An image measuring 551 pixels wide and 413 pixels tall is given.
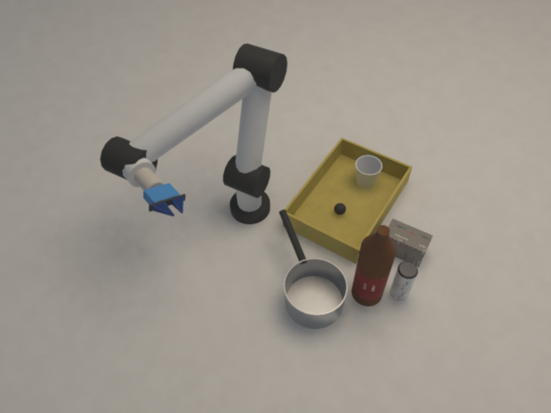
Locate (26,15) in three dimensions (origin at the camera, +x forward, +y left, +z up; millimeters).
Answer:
(2316, 1207, 926)

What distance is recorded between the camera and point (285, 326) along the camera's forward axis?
4.292 ft

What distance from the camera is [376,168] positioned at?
1.59 meters

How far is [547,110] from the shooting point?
1.81m

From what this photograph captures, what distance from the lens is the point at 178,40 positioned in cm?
215.6

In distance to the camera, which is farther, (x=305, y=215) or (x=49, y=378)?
(x=305, y=215)

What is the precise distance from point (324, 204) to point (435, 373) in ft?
1.98

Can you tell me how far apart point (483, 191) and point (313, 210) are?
0.57 meters

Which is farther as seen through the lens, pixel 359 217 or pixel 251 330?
pixel 359 217

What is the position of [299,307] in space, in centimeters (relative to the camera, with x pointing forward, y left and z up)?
(133.8, -6.8, -28.2)

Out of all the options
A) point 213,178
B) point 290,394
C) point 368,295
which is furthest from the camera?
point 213,178

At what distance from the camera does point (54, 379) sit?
1236 mm

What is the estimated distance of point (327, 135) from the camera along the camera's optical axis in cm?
175.7

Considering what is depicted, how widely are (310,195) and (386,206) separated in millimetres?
257

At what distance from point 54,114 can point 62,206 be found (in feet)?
1.59

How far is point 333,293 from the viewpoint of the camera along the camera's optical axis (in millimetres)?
1361

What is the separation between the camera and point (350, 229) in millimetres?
1496

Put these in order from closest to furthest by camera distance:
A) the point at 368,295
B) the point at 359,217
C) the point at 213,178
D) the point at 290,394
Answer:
the point at 290,394 → the point at 368,295 → the point at 359,217 → the point at 213,178

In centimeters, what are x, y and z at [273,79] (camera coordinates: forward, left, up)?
(121.2, 0.6, 32.2)

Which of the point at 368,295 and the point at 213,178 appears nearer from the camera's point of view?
the point at 368,295

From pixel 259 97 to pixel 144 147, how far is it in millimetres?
325

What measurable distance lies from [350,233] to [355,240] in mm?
30

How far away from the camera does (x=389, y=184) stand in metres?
1.60
